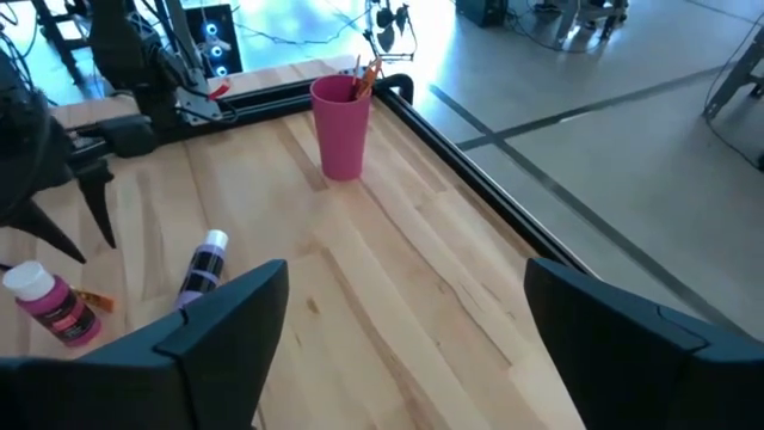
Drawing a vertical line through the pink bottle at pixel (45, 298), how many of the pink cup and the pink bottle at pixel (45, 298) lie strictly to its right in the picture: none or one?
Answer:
one
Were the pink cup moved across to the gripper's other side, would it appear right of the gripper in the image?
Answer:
yes
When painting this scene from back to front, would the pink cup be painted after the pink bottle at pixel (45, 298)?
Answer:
no
